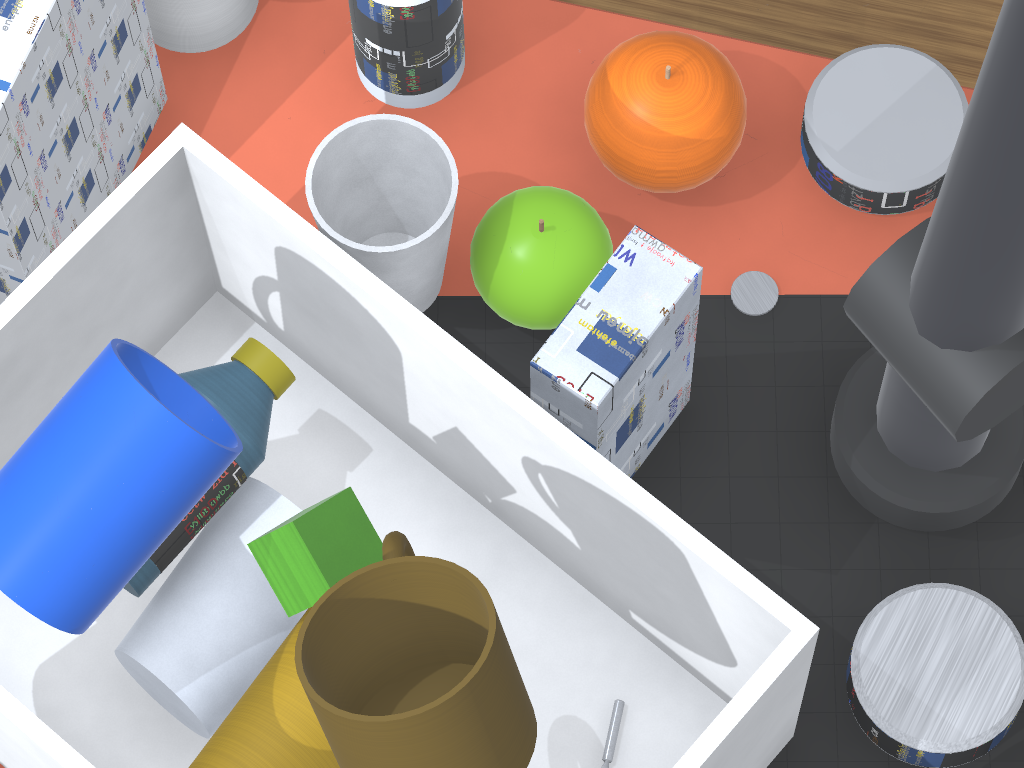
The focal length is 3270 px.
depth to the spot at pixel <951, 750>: 155 centimetres
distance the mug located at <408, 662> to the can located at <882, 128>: 40 centimetres
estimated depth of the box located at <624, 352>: 148 centimetres
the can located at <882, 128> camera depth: 167 centimetres
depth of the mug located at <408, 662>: 147 centimetres
